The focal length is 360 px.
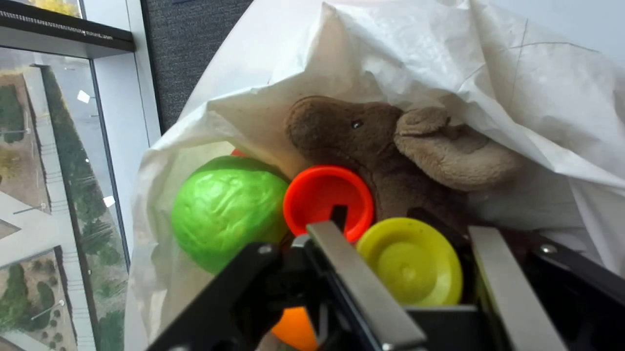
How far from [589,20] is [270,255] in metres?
0.220

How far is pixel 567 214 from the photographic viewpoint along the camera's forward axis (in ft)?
0.593

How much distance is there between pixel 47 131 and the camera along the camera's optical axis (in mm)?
1116

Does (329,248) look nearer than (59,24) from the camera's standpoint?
Yes

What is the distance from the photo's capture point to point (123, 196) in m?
1.238

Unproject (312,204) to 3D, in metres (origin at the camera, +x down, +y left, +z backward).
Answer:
(0.015, 0.001, -0.207)

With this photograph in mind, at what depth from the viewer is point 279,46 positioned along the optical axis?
0.248 m

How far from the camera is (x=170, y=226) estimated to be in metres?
0.228

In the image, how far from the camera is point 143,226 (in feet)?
0.761

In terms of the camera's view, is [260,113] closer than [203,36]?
Yes

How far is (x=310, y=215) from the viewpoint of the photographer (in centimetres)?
20.8

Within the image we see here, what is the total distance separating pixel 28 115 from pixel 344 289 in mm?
1323

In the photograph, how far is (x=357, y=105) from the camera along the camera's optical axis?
0.645 ft

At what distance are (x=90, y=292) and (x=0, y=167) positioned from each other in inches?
19.25

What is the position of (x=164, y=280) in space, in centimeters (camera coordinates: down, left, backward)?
(6.9, 10.0, -23.9)

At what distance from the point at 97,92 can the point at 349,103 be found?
1.252 metres

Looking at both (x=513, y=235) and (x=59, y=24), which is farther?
(x=59, y=24)

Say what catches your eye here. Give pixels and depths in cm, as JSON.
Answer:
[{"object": "brown plush toy", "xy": [376, 141], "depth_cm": 18.6}, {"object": "white bag", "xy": [415, 49], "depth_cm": 16.1}, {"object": "red cup", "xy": [313, 205], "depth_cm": 20.7}, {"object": "green ball", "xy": [224, 209], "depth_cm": 20.4}]
